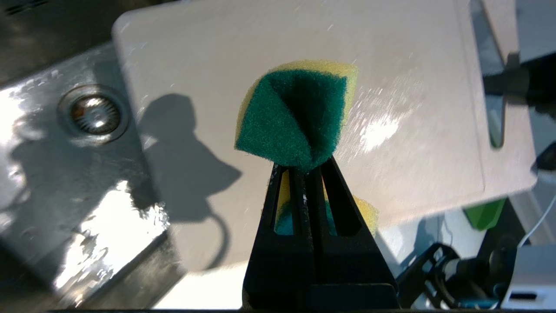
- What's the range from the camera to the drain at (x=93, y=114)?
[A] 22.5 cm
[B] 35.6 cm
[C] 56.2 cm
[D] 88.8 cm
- [C]
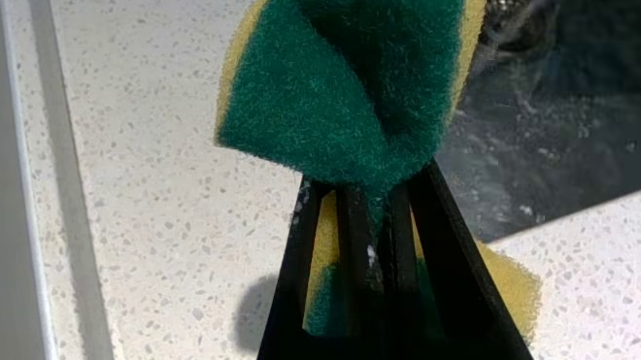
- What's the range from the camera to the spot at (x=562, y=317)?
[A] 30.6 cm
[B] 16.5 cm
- [A]
